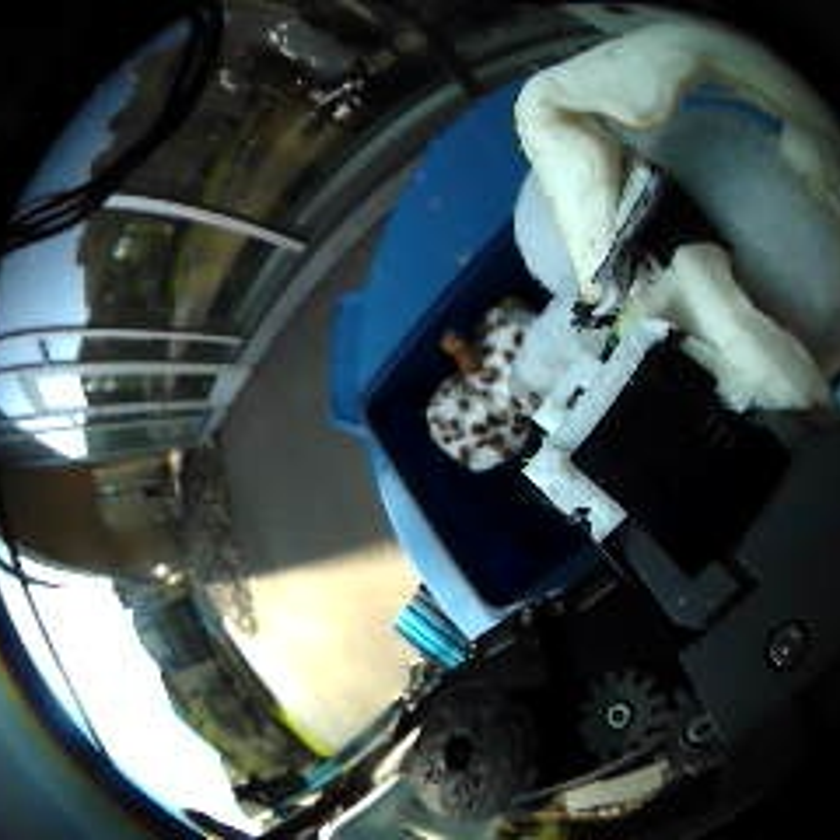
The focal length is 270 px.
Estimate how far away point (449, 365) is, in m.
0.266
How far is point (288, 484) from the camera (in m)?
1.957
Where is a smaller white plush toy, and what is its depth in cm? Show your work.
Position in the image: (477, 414)
Endpoints: (483, 316), (483, 470)
Size in the image = 470 - 316 = 154 px
Physical size ≈ 12.3 cm
Depth = focal length × physical size / size in the image = 270 × 12.3 / 154 = 21.6 cm
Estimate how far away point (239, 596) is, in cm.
297.9
